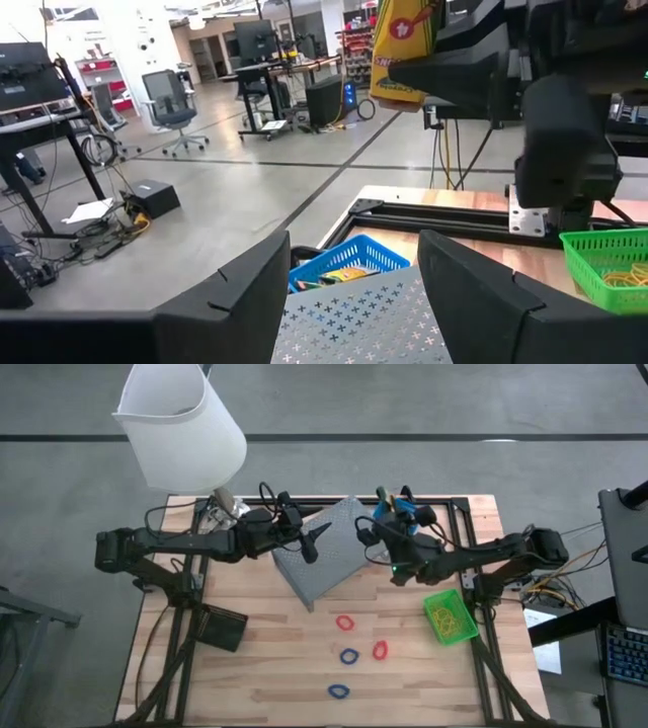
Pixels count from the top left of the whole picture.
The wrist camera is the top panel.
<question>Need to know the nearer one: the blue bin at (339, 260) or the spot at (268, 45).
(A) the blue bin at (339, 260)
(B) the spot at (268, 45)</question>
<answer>A</answer>
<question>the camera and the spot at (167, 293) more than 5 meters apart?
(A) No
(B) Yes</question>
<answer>A</answer>
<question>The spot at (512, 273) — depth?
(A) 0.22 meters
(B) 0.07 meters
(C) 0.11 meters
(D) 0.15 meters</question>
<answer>B</answer>
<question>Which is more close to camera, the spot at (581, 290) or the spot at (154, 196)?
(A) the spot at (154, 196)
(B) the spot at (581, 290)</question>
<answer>B</answer>
